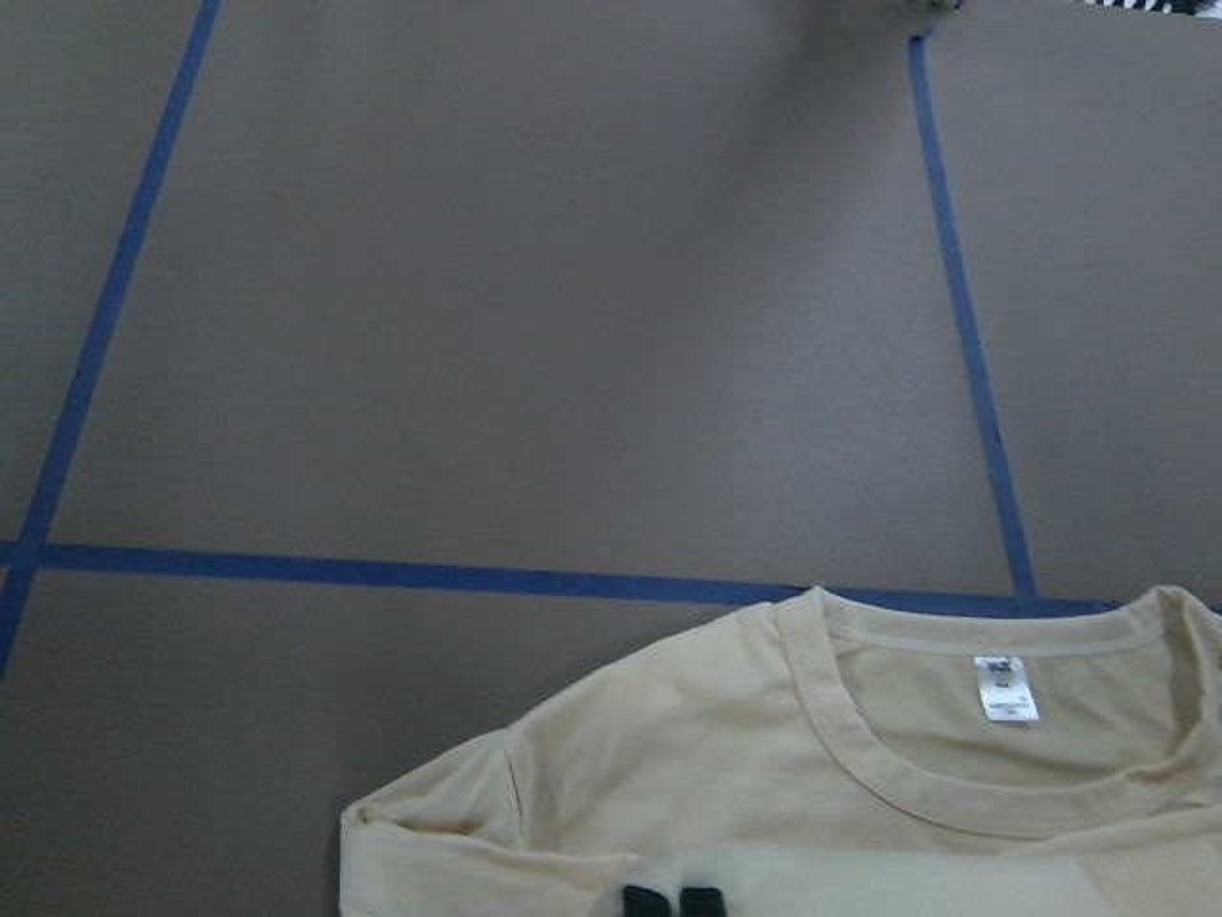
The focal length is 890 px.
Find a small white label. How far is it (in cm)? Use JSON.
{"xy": [1007, 698], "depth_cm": 34.9}
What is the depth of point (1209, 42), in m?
0.55
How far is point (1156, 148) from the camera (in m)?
0.51
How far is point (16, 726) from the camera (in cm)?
31.3
